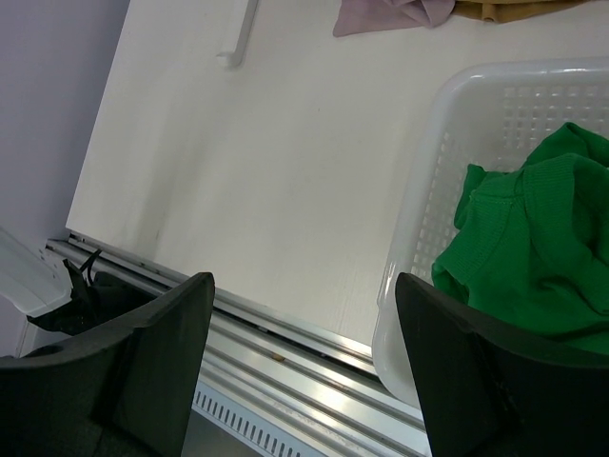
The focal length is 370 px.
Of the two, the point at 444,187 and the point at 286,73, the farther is the point at 286,73.
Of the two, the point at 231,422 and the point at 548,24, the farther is the point at 231,422.
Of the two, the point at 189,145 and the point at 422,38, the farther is the point at 189,145.
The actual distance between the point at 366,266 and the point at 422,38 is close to 10.6 inches.
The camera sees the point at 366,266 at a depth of 16.4 inches.
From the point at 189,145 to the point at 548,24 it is 19.3 inches.
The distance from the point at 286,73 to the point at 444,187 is 12.2 inches.
